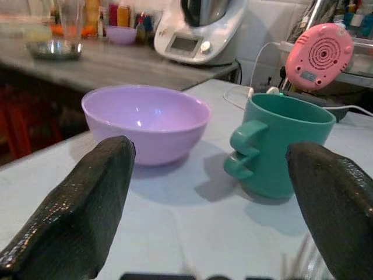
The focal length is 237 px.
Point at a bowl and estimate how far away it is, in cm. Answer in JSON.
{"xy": [146, 122], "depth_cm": 32.2}
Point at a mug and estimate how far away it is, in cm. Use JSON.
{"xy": [281, 143], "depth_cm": 19.8}
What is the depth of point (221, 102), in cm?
52.0
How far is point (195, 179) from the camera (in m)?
0.259
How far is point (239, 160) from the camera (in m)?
0.209
